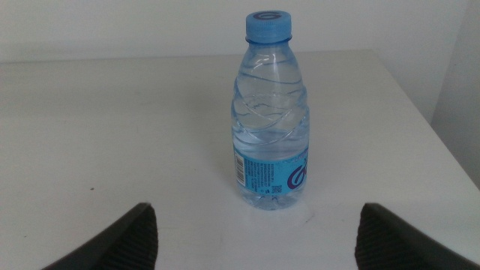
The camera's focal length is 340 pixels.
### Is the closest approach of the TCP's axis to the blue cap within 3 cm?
no

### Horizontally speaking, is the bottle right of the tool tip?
yes

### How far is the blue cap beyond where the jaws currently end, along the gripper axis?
13.2 cm

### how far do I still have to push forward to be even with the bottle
13.9 cm

